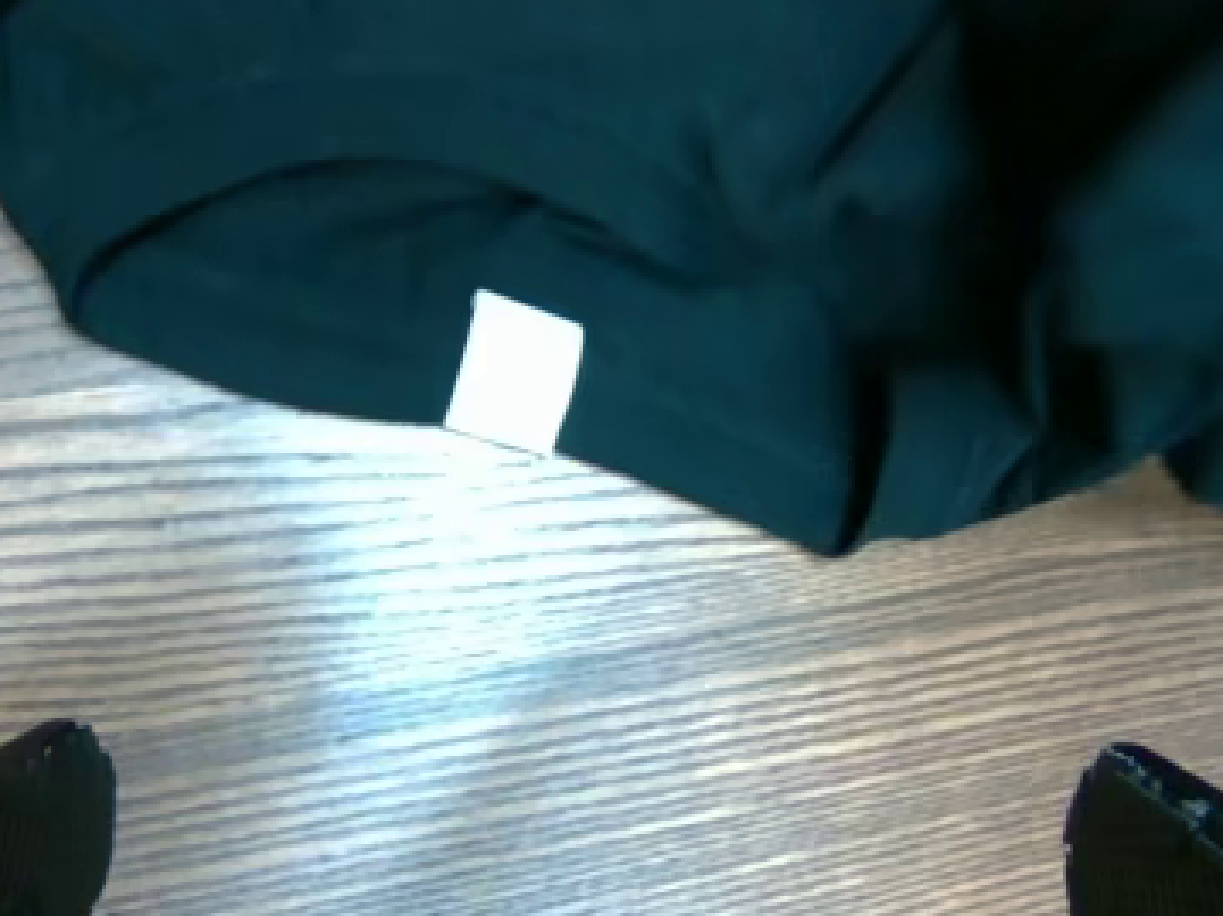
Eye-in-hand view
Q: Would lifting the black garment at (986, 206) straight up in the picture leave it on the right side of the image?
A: Yes
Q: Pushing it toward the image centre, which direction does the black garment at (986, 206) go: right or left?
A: Left
